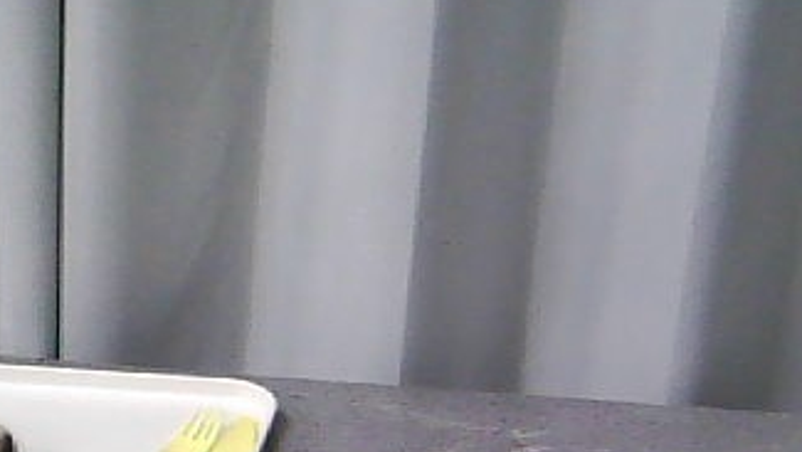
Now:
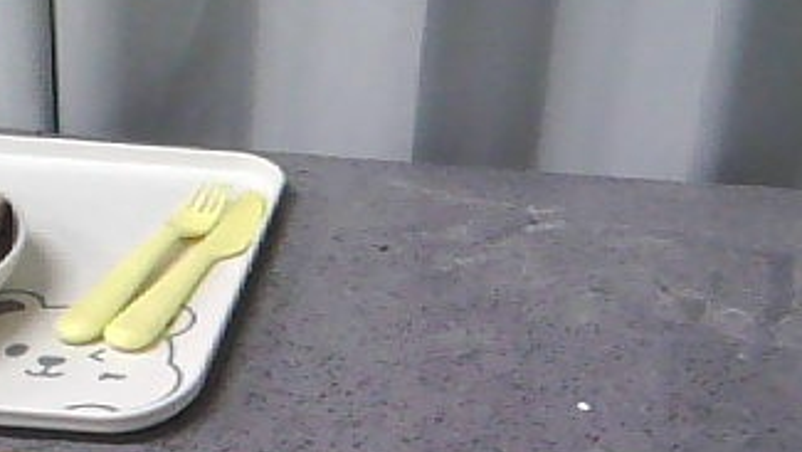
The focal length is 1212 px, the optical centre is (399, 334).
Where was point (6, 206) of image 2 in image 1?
[7, 439]
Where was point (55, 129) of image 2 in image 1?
[56, 355]
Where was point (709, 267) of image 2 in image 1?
out of view
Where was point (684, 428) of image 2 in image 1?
out of view
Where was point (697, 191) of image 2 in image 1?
[676, 414]
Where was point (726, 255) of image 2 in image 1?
out of view
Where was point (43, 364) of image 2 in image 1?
out of view
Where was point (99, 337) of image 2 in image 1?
out of view
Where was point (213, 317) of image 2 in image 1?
out of view
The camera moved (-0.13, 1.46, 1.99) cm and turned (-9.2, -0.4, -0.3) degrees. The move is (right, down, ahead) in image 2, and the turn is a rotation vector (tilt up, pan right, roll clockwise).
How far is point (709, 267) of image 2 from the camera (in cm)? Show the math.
In image 1: out of view, so can't triangulate
Estimated depth: about 61.7 cm
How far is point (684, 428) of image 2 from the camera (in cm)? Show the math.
In image 1: out of view, so can't triangulate
Estimated depth: about 49.4 cm
